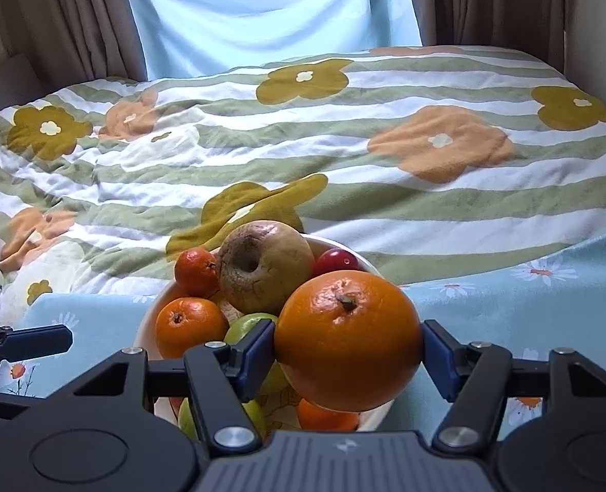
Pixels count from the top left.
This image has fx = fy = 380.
(1) Pixel (443,26) and pixel (381,176): which one is nearer to the camera?
Solution: Pixel (381,176).
(2) I want to know how far pixel (319,357) is from pixel (219,84).
Solution: Approximately 1.098 m.
(3) Can you tell how far pixel (319,357) is from the camera?
Solution: Approximately 0.117 m.
(4) farther from camera: pixel (219,84) than pixel (352,97)? Reply YES or NO.
Solution: YES.
